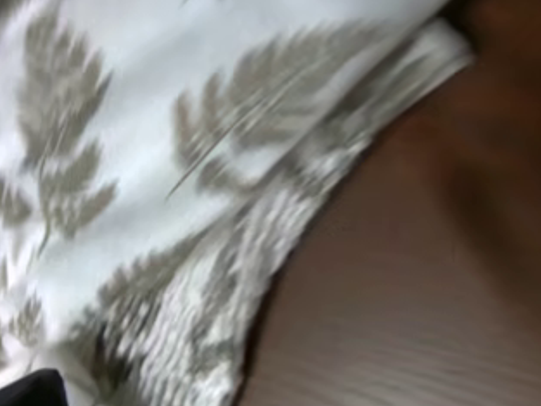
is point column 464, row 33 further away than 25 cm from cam no
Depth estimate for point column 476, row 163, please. 16.0 cm
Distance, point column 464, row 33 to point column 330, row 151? 5.5 cm
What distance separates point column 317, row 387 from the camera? 18.2 cm
